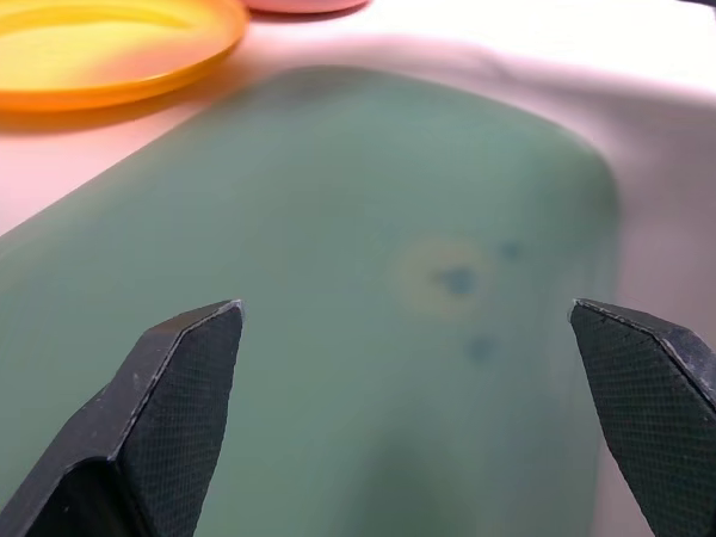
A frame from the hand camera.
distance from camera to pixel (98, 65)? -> 27.8 centimetres
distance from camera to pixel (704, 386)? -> 6.3 centimetres
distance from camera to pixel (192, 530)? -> 7.0 centimetres
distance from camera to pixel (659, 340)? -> 7.1 centimetres
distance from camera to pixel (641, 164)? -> 25.1 centimetres
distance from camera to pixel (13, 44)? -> 28.6 centimetres
